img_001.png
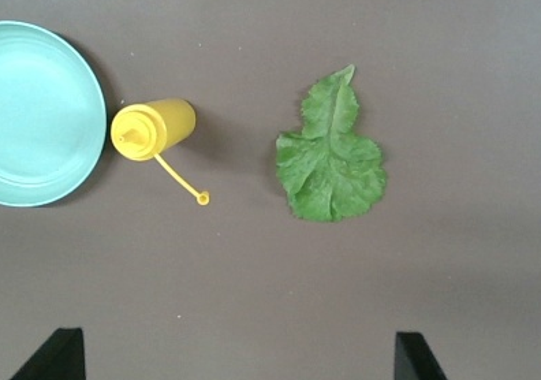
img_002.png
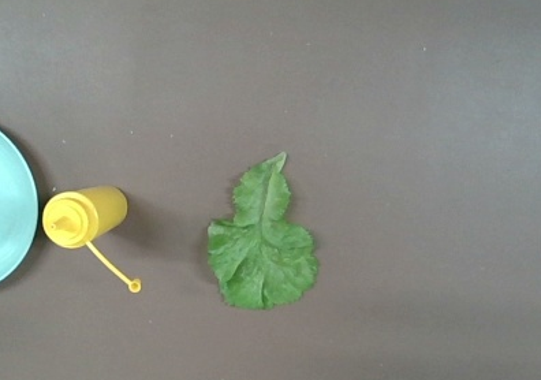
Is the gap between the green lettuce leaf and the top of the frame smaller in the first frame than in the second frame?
yes
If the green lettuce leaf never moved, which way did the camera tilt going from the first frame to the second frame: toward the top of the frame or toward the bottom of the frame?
toward the top of the frame
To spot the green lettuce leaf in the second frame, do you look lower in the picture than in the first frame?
yes
